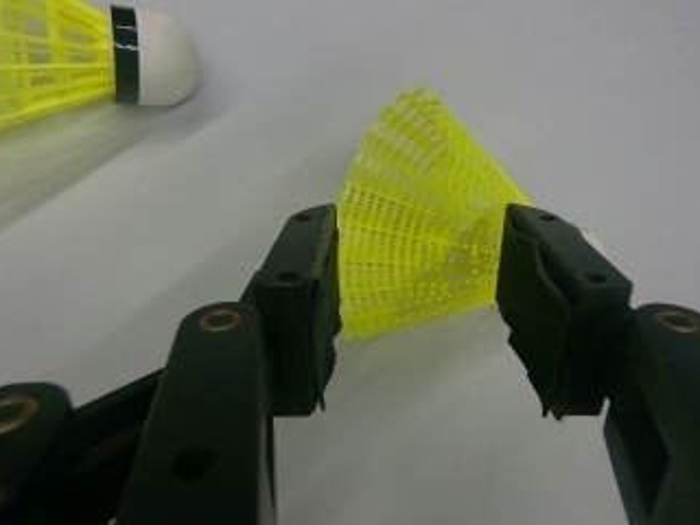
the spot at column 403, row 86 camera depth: 170 mm
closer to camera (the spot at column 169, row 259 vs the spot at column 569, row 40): The spot at column 169, row 259
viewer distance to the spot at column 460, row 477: 137 mm
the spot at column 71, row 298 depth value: 138 mm
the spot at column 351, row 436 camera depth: 137 mm
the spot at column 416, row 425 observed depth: 139 mm
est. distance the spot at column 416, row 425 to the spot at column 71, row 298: 105 mm
